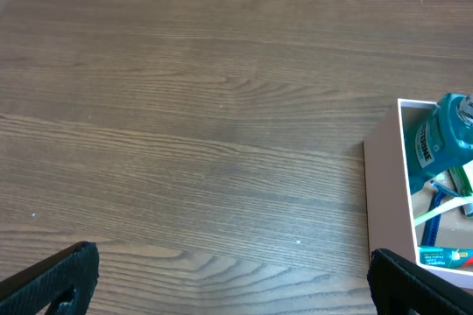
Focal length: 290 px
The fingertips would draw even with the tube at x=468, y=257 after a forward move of 16.9 cm.
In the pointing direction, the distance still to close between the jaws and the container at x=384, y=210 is 19.2 cm.
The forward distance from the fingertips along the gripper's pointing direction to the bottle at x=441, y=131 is 19.6 cm.
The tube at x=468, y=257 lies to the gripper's right.
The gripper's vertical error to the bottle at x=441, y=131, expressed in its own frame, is 2.8 cm down.
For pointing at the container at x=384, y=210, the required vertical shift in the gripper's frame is down.
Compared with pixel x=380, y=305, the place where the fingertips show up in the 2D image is higher.
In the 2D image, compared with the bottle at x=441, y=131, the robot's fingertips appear lower.
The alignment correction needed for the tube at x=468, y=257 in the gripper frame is 27.0 cm right and 17.1 cm down.
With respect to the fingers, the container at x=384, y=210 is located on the right.
